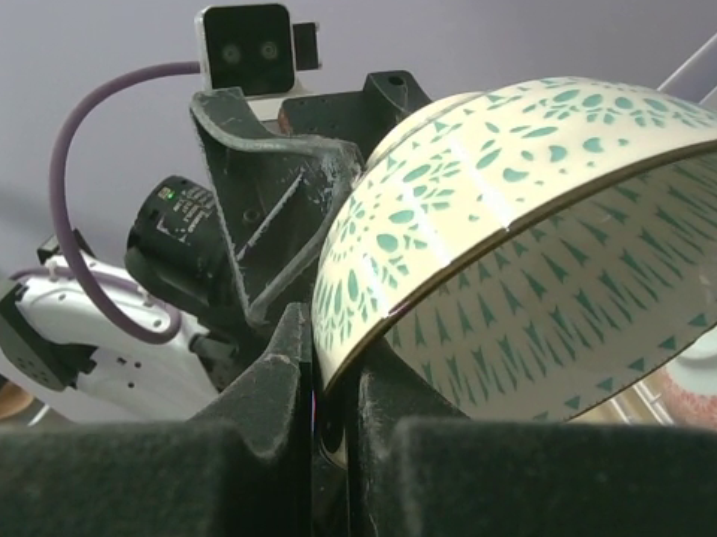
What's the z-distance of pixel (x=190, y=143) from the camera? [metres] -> Roughly 0.71 metres.
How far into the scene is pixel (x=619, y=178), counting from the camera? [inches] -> Roughly 3 inches.
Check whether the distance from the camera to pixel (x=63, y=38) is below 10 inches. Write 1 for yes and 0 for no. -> 0
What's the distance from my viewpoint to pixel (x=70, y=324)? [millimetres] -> Roughly 436 millimetres.
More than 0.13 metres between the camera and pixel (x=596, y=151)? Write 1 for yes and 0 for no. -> 0
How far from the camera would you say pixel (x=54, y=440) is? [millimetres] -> Roughly 34 millimetres.
